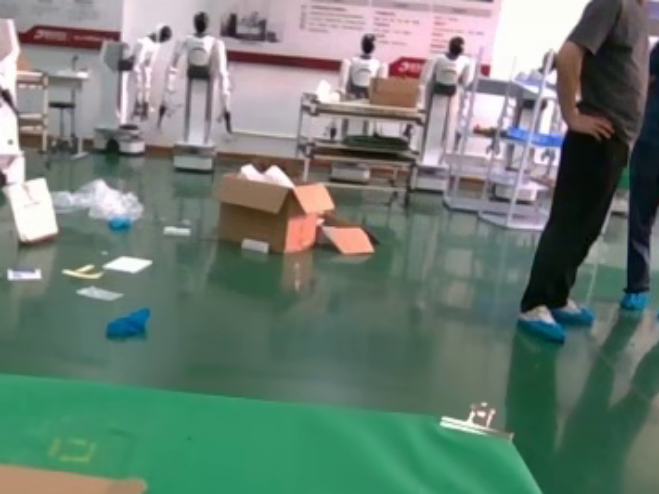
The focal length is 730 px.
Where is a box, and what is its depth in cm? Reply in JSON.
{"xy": [275, 216], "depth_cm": 429.4}
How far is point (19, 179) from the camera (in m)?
5.486
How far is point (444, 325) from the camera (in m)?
3.464
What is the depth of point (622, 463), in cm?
231.3
